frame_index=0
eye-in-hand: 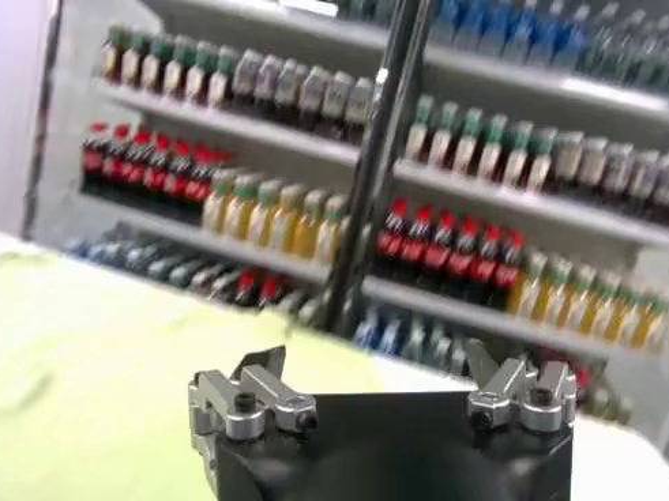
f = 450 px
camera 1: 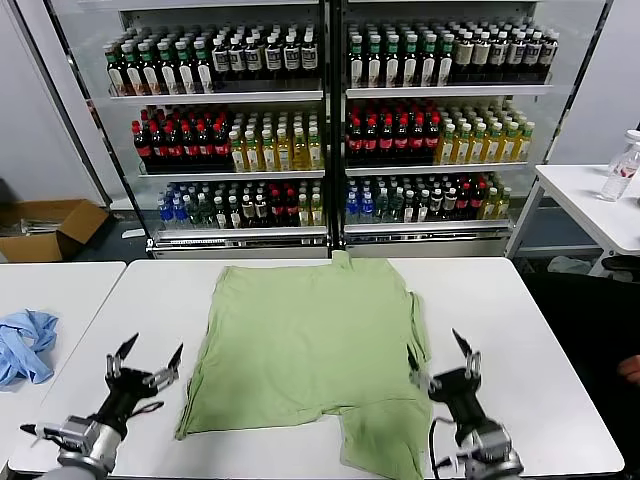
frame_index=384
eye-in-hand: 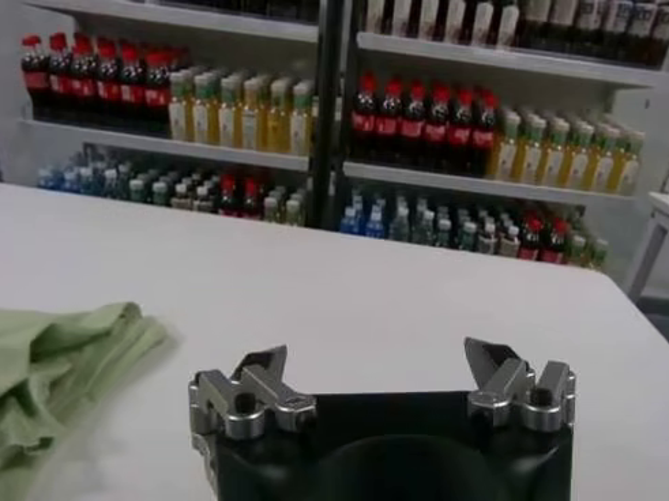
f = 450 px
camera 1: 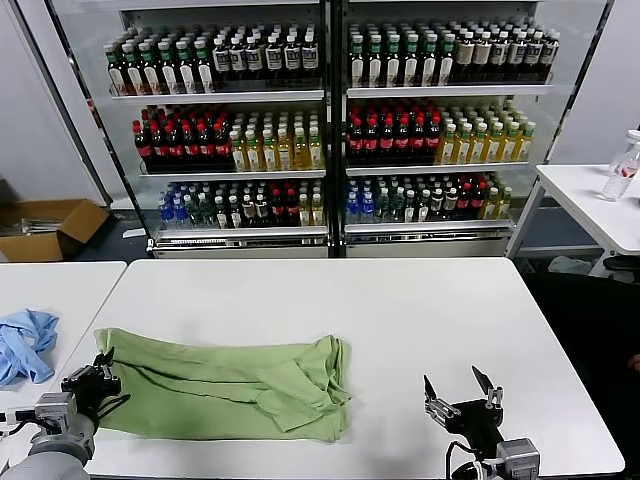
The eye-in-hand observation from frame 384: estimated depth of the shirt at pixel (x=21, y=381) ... 34.9 cm
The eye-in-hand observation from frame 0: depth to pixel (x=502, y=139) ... 86.4 cm
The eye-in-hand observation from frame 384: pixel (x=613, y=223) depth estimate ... 142.8 cm
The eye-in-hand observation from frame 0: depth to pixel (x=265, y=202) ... 90.4 cm
